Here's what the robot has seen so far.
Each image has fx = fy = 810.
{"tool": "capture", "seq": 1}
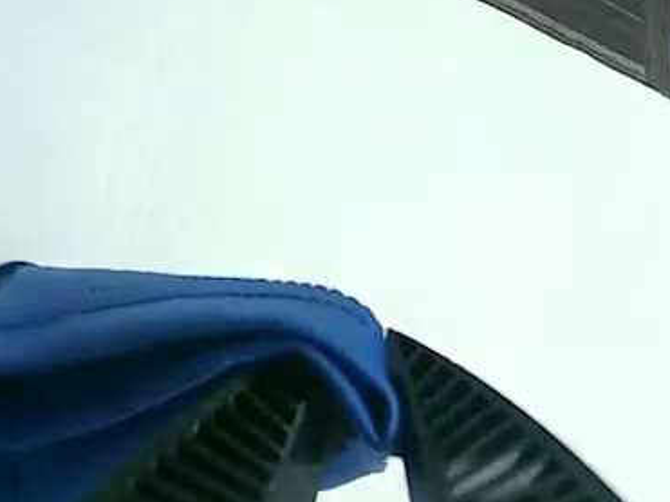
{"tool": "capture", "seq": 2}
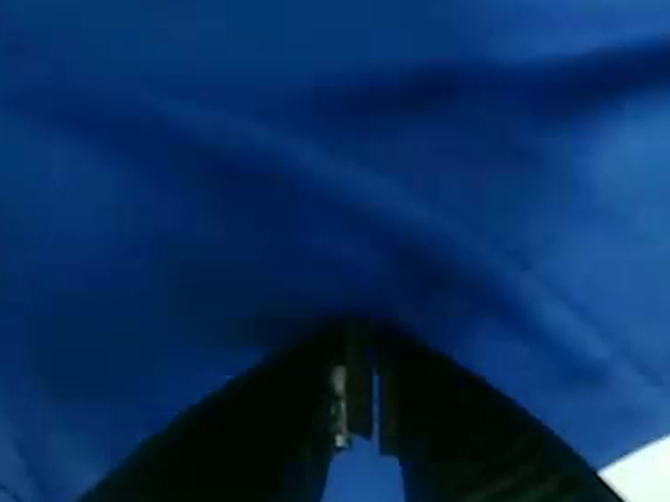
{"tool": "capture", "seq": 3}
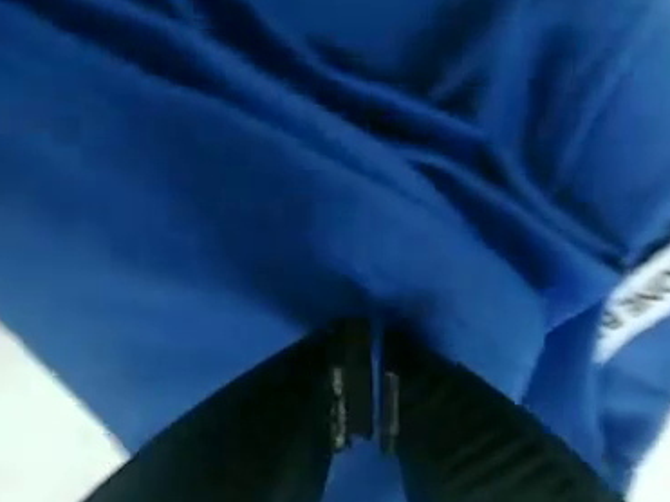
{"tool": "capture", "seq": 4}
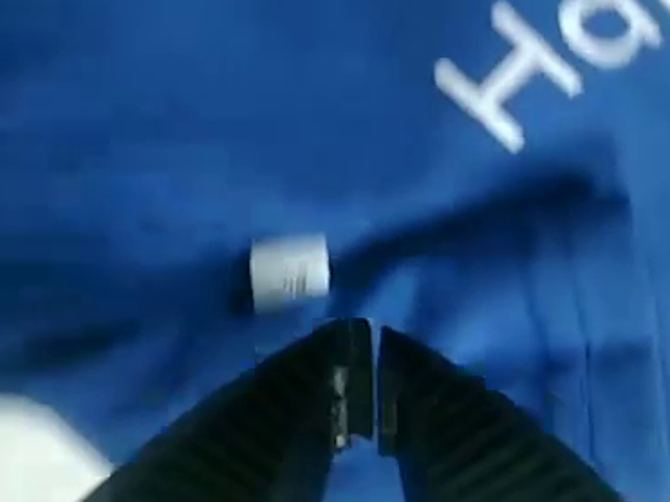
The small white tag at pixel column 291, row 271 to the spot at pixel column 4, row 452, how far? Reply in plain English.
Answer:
Best guess: 7.9 centimetres.
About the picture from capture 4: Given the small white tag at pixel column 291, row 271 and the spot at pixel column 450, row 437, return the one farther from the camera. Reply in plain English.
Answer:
It's the small white tag at pixel column 291, row 271.
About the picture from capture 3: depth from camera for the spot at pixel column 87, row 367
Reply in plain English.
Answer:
About 14.3 centimetres.
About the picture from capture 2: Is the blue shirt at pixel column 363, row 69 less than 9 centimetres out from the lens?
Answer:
No
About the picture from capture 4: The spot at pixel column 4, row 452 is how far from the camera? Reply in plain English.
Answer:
18.1 centimetres, roughly.
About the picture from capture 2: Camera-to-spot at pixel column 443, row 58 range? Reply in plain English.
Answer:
It's 11.3 centimetres away.
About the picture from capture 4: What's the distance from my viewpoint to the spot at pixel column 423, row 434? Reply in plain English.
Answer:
The depth is 10.6 centimetres.
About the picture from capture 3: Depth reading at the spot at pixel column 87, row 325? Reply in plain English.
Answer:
13.9 centimetres, roughly.
